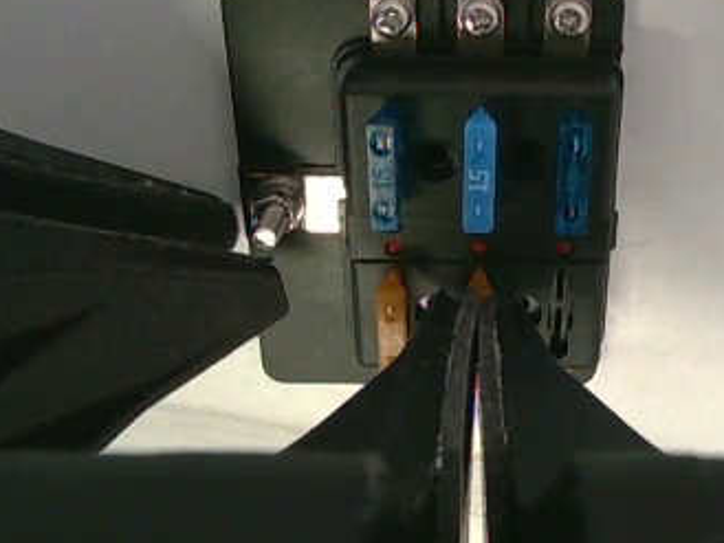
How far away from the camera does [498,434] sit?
3.32 inches

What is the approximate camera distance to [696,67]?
14.5 centimetres

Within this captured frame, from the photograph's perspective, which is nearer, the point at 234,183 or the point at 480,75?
the point at 480,75

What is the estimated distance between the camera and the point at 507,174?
0.144 meters

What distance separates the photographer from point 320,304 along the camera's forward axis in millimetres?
176

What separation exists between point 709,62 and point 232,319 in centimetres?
9.4

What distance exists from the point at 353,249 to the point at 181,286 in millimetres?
33

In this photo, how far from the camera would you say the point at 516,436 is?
0.082 meters

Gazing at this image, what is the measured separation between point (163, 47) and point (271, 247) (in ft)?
0.136

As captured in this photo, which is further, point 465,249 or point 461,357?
point 465,249

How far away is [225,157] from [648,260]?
0.084 metres

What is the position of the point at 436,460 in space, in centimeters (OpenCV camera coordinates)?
(0.7, 1.6, 7.7)

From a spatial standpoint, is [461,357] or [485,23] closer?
[461,357]

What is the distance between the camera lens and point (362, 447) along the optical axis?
0.081m

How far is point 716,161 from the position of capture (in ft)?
0.504

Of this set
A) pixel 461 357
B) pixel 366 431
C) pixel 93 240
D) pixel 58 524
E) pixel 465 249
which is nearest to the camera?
pixel 58 524

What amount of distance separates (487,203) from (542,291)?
0.022 metres

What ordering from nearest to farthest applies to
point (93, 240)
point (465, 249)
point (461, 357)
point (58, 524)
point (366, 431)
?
1. point (58, 524)
2. point (366, 431)
3. point (461, 357)
4. point (93, 240)
5. point (465, 249)

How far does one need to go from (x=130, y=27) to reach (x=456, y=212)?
6.6 cm

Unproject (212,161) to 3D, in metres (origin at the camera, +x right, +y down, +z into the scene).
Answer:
(-0.028, -0.021, 0.168)

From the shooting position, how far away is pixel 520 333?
0.380 ft

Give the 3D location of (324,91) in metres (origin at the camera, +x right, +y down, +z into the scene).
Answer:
(-0.006, -0.032, 0.154)

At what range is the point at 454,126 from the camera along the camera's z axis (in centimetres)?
14.1
